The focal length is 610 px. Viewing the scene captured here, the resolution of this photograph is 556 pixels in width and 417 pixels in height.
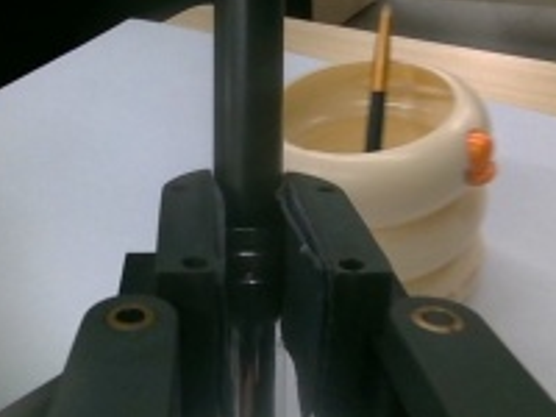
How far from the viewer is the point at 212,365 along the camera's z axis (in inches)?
2.88

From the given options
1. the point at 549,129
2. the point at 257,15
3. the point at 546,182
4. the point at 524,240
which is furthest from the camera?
the point at 549,129

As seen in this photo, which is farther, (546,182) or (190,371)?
(546,182)

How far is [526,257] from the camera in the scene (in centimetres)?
31.6

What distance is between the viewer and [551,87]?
468mm

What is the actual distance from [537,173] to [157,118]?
0.911ft

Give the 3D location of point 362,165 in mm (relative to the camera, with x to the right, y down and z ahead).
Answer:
(30, -16, 231)

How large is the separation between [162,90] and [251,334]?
458 millimetres

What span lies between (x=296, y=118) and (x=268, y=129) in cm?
20.5

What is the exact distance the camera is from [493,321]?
0.289 meters

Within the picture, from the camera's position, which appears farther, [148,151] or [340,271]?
[148,151]

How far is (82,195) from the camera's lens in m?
0.412

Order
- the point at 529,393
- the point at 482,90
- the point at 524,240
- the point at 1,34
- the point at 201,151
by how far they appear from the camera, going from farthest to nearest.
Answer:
the point at 1,34, the point at 482,90, the point at 201,151, the point at 524,240, the point at 529,393

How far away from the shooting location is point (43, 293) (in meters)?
0.340

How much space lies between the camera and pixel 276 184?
0.302 feet

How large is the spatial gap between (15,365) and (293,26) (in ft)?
1.494

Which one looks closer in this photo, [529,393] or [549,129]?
[529,393]

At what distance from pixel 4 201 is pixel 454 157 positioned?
32.3 centimetres

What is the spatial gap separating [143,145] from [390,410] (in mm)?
405

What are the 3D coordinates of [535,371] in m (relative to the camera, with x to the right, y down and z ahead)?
(0.104, 0.067, 0.267)

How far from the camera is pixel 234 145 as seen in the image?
0.295 ft

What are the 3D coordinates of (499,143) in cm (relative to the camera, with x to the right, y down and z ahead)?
(13.3, -4.1, 39.1)

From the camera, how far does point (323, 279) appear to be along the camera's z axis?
0.238 ft
